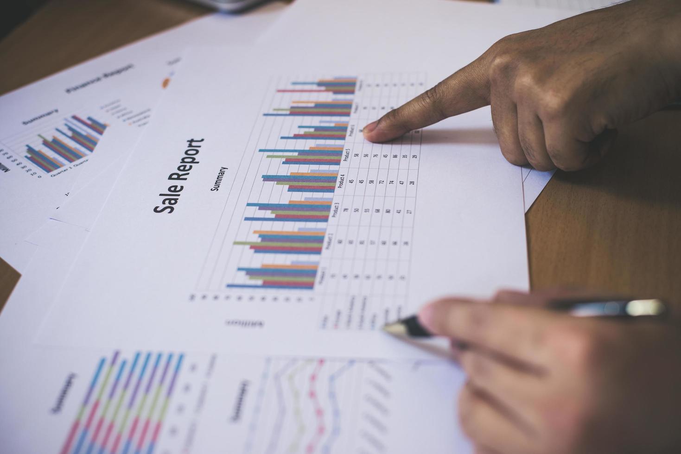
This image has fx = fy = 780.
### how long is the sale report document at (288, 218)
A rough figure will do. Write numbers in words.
twenty-eight centimetres

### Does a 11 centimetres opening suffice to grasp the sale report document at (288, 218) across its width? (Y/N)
N

